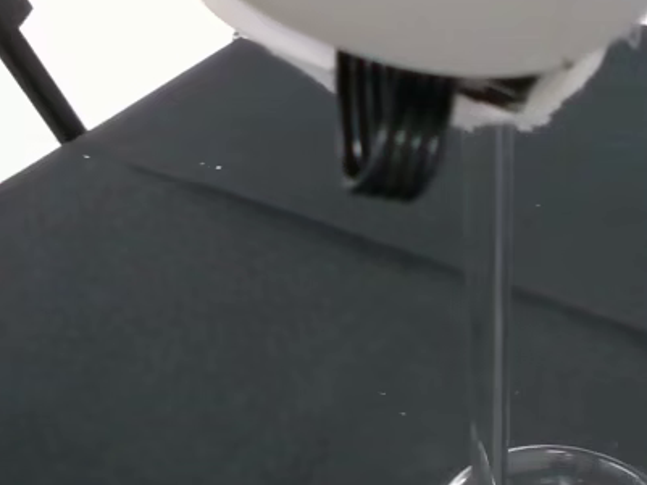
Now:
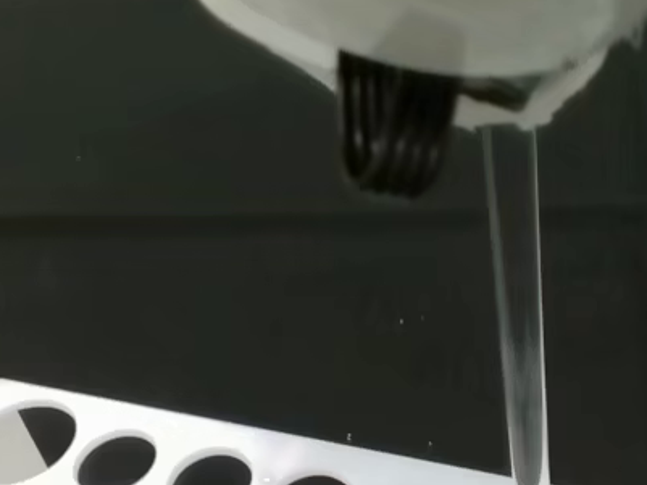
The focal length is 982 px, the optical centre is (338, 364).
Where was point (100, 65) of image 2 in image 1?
out of view
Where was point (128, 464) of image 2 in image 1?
out of view
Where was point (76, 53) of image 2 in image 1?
out of view
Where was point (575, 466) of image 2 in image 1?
out of view
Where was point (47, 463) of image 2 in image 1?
out of view
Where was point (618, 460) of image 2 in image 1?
out of view
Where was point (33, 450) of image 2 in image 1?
out of view
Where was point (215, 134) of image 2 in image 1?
out of view
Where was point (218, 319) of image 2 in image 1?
out of view
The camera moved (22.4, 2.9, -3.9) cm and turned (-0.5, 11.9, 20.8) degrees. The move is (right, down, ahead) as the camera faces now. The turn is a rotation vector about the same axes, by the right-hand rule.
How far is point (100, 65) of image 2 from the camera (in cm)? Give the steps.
Match in image 1: out of view, so can't triangulate
Depth ≈ 63.5 cm
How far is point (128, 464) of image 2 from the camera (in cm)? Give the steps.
Match in image 1: out of view, so can't triangulate
Depth ≈ 27.3 cm
